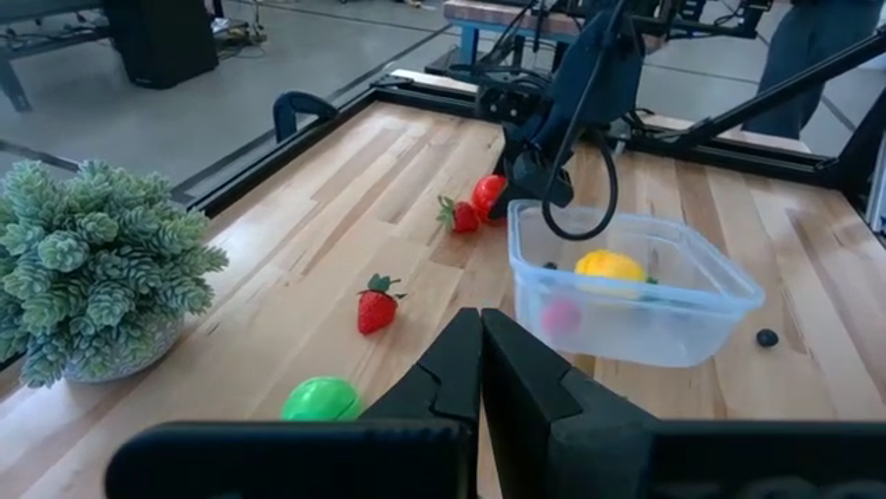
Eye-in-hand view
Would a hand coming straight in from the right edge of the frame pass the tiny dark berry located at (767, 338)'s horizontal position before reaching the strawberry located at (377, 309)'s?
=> yes
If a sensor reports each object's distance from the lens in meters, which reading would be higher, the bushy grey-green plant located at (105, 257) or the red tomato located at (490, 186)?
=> the red tomato
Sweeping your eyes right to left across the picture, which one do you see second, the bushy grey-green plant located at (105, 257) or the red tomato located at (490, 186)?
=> the bushy grey-green plant
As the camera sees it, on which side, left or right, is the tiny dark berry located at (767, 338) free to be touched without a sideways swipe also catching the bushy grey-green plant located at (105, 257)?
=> right
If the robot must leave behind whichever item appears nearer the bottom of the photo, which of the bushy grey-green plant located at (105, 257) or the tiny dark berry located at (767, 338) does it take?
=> the bushy grey-green plant
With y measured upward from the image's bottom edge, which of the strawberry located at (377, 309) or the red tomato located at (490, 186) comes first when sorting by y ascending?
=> the strawberry
